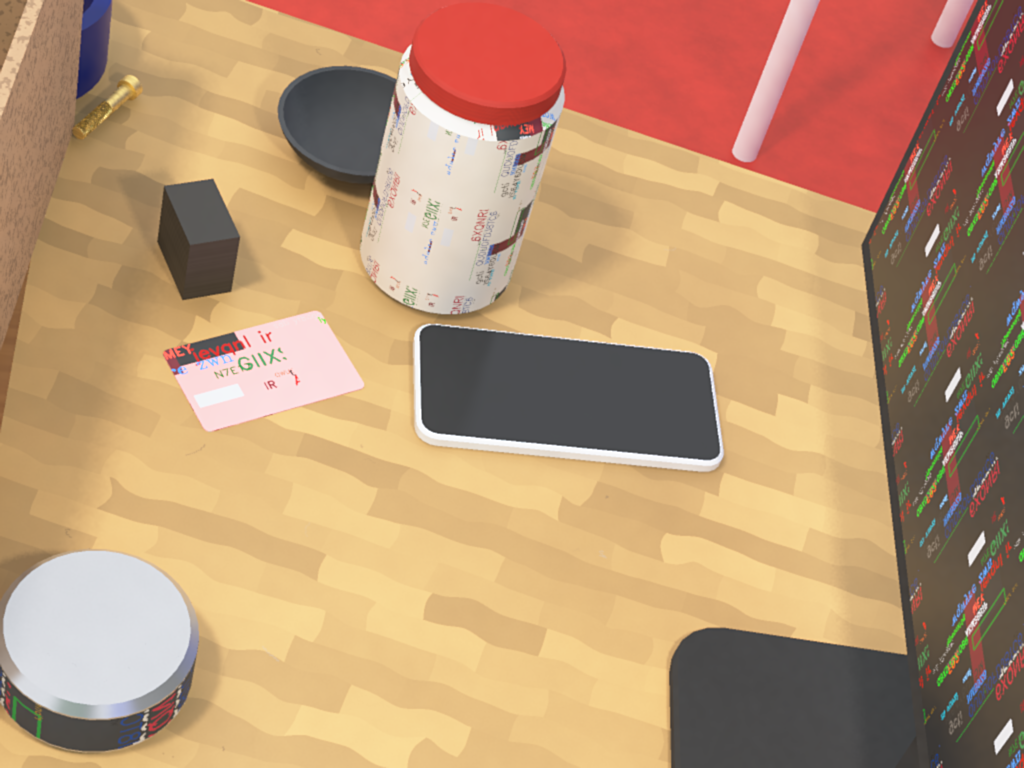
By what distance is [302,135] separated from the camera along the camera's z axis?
1.151 m

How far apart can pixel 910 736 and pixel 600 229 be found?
0.337 metres

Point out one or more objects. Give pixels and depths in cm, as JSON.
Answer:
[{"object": "jar", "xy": [462, 157], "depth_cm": 100.6}, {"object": "bowl", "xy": [338, 120], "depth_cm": 116.8}]

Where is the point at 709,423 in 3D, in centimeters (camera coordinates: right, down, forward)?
(9.9, 2.0, 107.4)

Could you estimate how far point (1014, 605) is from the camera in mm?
796

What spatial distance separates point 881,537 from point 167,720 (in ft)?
1.221

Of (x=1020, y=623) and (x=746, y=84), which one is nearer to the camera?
(x=1020, y=623)

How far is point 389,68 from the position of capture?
1.211 meters

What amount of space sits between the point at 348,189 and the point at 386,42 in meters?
1.287

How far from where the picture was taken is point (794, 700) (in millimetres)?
971

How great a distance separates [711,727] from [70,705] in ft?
0.929

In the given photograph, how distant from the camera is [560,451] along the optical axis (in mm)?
1043

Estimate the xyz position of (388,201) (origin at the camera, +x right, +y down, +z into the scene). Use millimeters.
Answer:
(-61, -90, 1053)

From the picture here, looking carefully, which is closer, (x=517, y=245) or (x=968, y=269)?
(x=968, y=269)

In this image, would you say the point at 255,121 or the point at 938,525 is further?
the point at 255,121

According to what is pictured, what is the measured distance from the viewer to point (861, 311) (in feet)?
3.813

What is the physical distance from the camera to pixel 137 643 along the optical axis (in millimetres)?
889

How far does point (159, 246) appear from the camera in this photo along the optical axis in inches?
42.68
